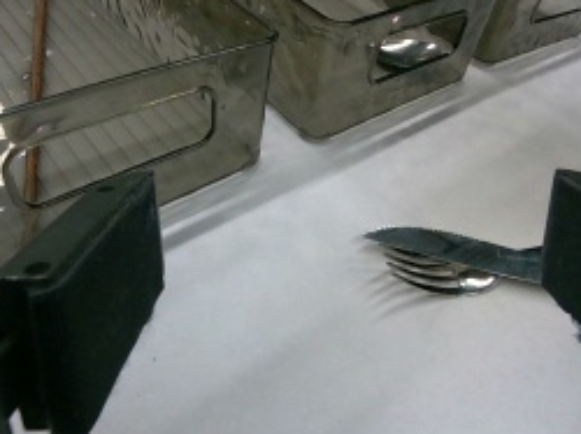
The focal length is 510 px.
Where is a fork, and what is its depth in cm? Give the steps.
Pixel: (449, 279)
Opposite edges: (385, 263), (489, 289)
Span in pixels = √((489 − 385)² + (289 − 263)²) = 107 px
Real span ≈ 4.8 cm
Distance = focal length × real span / span in pixels = 510 × 4.8 / 107 = 22.9 cm
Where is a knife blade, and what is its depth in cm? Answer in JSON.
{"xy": [514, 263], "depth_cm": 23.4}
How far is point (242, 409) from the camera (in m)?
0.176
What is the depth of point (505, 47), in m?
0.379
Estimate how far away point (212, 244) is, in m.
0.227
